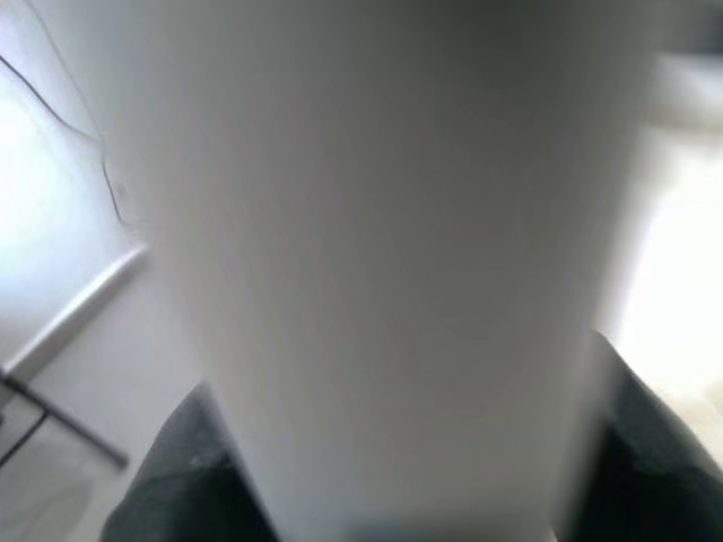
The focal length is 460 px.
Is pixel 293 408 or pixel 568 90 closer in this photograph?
pixel 568 90

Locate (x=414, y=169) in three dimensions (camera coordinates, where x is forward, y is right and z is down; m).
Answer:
(0.065, 0.007, -0.014)

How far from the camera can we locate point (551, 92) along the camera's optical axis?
0.157ft

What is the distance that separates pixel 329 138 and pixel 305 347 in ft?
0.106

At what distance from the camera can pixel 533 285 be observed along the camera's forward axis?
7.9 cm

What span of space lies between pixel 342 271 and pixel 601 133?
1.52 inches

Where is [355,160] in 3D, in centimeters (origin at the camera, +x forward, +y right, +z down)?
(6.1, -0.1, -1.4)

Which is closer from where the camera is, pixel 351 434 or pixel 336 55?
pixel 336 55

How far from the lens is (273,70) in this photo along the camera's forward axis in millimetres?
49

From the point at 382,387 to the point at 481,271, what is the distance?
24mm

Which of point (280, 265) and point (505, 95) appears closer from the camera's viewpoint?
point (505, 95)

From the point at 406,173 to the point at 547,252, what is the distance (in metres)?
0.031

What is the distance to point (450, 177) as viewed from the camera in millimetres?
65

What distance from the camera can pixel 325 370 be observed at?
7.1 cm

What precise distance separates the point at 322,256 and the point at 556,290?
1.58 inches

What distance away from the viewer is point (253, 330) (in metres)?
0.075

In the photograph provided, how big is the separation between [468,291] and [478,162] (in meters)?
0.019

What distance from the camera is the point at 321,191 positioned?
0.062 meters

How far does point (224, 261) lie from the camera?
73 millimetres

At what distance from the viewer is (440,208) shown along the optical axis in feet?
0.214

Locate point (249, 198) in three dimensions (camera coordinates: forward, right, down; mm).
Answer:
(69, -17, -11)
